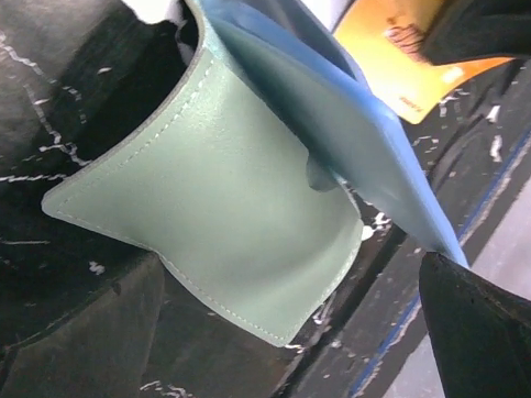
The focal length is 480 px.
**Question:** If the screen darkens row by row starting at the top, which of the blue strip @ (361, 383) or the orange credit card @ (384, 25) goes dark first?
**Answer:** The orange credit card

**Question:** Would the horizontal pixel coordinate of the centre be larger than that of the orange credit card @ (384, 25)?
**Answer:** No

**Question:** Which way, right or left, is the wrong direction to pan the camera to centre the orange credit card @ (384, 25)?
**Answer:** Left

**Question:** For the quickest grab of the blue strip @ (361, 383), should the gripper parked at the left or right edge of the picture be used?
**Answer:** Right

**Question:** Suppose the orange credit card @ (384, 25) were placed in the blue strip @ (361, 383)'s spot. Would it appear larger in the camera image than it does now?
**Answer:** No

